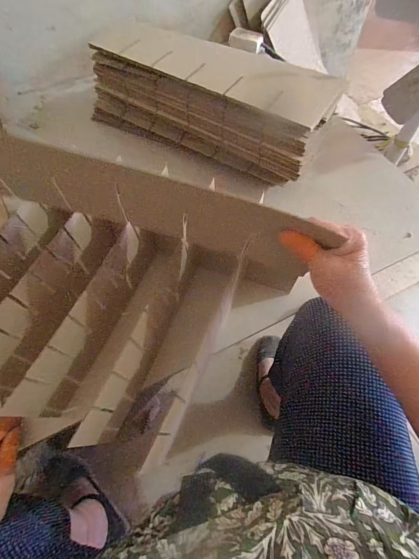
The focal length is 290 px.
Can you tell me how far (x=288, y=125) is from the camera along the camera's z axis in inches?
17.90

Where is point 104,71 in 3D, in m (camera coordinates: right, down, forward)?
(-0.210, -0.415, 0.582)

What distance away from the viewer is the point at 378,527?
201 mm

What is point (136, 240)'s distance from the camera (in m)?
0.42

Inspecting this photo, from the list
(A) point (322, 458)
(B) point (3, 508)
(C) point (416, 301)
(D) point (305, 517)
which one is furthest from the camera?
(C) point (416, 301)

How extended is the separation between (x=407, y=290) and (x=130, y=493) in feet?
3.12

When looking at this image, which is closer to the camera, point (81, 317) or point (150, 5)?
point (81, 317)

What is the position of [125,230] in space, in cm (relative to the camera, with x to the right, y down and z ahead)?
(-11.2, -6.4, 38.7)

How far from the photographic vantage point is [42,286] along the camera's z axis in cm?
38.9

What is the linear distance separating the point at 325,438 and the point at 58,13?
0.96m

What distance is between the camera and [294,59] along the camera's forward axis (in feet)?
2.97

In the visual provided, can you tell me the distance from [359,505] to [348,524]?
23 millimetres

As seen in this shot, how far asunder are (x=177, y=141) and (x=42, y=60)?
0.40m

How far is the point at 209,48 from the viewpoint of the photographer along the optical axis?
530 millimetres

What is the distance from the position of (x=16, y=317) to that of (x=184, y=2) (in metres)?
0.85

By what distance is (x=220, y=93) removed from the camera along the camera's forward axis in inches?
19.08

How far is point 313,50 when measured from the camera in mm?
945

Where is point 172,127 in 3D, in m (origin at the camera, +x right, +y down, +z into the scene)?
(-0.073, -0.299, 0.573)

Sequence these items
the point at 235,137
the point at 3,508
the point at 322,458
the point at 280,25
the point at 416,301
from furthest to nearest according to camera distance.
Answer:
the point at 416,301
the point at 280,25
the point at 235,137
the point at 322,458
the point at 3,508

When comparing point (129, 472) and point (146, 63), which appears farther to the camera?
point (129, 472)

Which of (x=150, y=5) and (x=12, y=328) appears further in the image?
(x=150, y=5)

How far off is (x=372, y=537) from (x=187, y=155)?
1.997ft

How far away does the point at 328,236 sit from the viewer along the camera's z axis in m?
0.27
